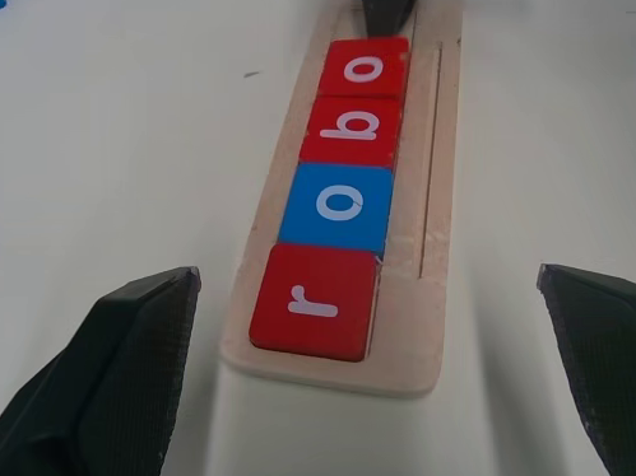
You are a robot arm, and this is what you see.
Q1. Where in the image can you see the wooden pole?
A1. I can't see the wooden pole here.

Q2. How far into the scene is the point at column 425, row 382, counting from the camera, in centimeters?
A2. From the viewpoint of this photo, the point at column 425, row 382 is 12.6 cm away.

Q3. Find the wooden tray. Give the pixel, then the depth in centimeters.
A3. column 428, row 350, 13.0 cm

